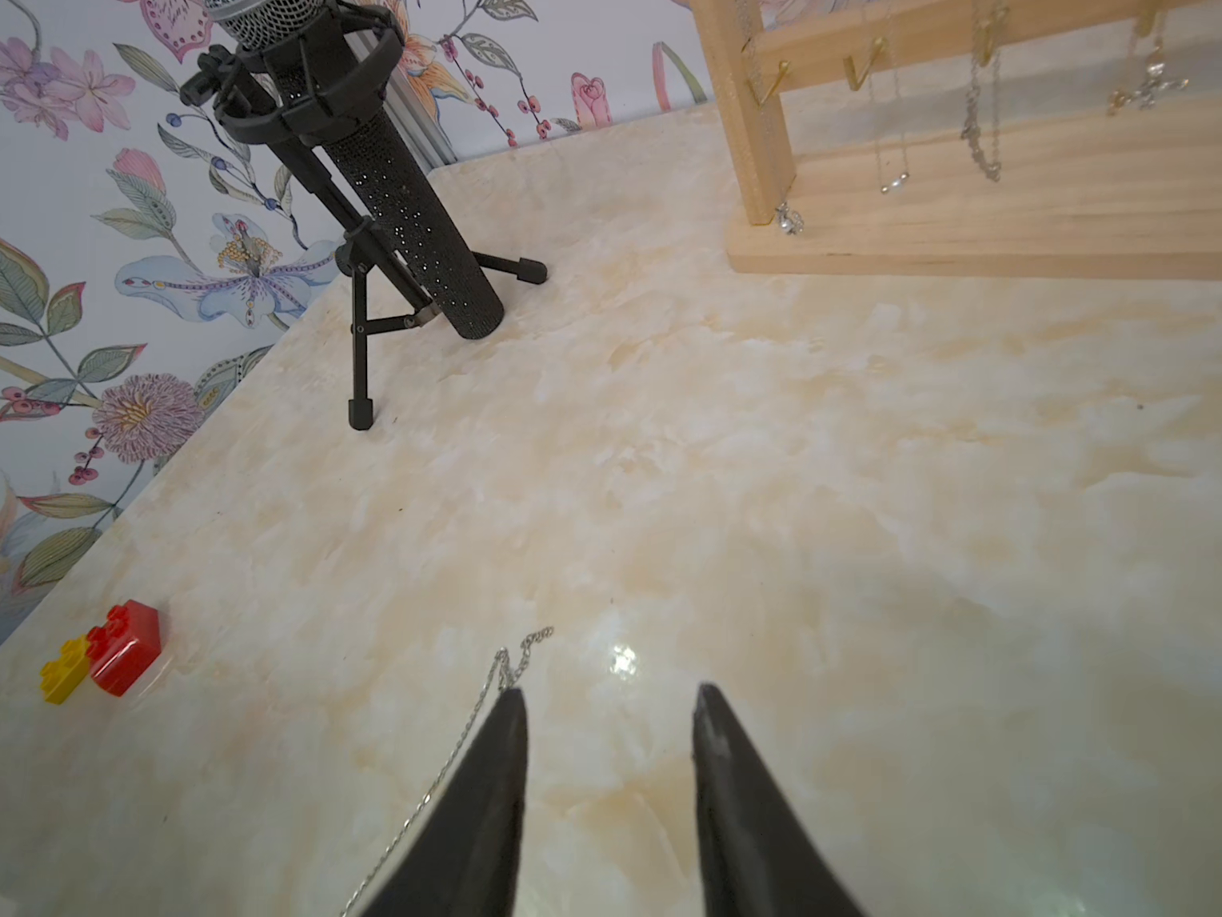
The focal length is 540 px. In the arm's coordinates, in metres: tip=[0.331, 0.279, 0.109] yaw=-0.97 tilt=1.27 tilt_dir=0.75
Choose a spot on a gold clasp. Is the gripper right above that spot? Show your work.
Gold clasp: at (878, 45)
Spot straight below the gripper: (753, 826)
Gap right in the image: about 0.117 m
Gap up in the image: about 0.220 m
Image right, in the arm's axes = (cos(yaw), sin(yaw)) = (cos(-0.97), sin(-0.97)) = (0.565, -0.825)
Image up, in the arm's axes = (-sin(yaw), cos(yaw)) = (0.825, 0.565)
Move = gap right * image right + gap up * image up = 0.117 * (0.565, -0.825) + 0.220 * (0.825, 0.565) = (0.248, 0.028) m
Goal = tip + move = (0.331, 0.279) + (0.248, 0.028) = (0.579, 0.307) m
Distance to move = sqrt(0.248^2 + 0.028^2) = 0.250 m
Lined up (within 0.02 m)? 0.250 >= 0.02, so no
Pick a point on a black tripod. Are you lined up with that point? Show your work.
Black tripod: at (404, 238)
Spot straight below the gripper: (753, 826)
Gap right in the image: about -0.141 m
Gap up in the image: about 0.272 m
Image right, in the arm's axes = (cos(yaw), sin(yaw)) = (cos(-0.97), sin(-0.97)) = (0.565, -0.825)
Image up, in the arm's axes = (-sin(yaw), cos(yaw)) = (0.825, 0.565)
Move = gap right * image right + gap up * image up = -0.141 * (0.565, -0.825) + 0.272 * (0.825, 0.565) = (0.145, 0.270) m
Goal = tip + move = (0.331, 0.279) + (0.145, 0.270) = (0.476, 0.549) m
Distance to move = sqrt(0.145^2 + 0.270^2) = 0.306 m
Lined up (within 0.02 m)? 0.306 >= 0.02, so no
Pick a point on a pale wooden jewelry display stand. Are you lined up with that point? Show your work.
Pale wooden jewelry display stand: at (1220, 188)
Spot straight below the gripper: (753, 826)
Gap right in the image: about 0.202 m
Gap up in the image: about 0.156 m
Image right, in the arm's axes = (cos(yaw), sin(yaw)) = (cos(-0.97), sin(-0.97)) = (0.565, -0.825)
Image up, in the arm's axes = (-sin(yaw), cos(yaw)) = (0.825, 0.565)
Move = gap right * image right + gap up * image up = 0.202 * (0.565, -0.825) + 0.156 * (0.825, 0.565) = (0.243, -0.079) m
Goal = tip + move = (0.331, 0.279) + (0.243, -0.079) = (0.574, 0.200) m
Distance to move = sqrt(0.243^2 + (-0.079)^2) = 0.256 m
Lined up (within 0.02 m)? 0.256 >= 0.02, so no
